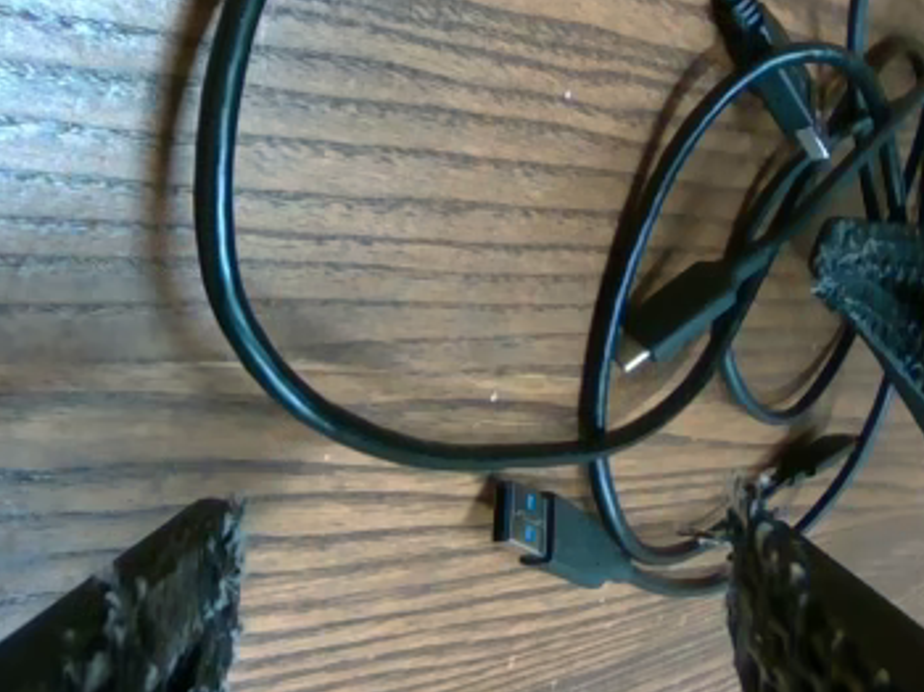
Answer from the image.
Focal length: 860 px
* **fingertip-to-small plug at (x=561, y=540) distance:** 9.0cm.
